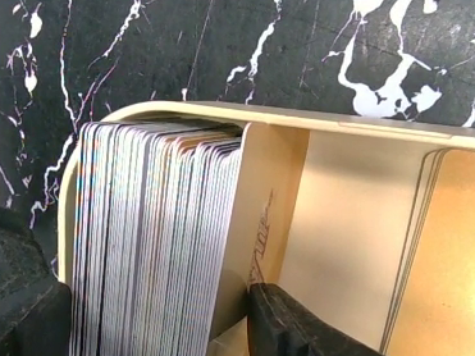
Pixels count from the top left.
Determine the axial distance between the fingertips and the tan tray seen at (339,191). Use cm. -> 3.1 centimeters
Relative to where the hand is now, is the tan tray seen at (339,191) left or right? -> right
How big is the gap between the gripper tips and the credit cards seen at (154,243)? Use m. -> 0.023 meters
